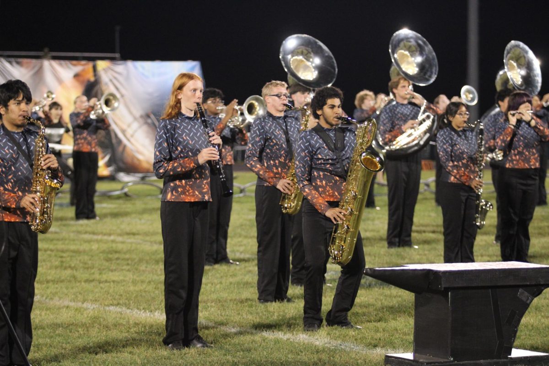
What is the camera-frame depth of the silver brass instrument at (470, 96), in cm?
2317.1
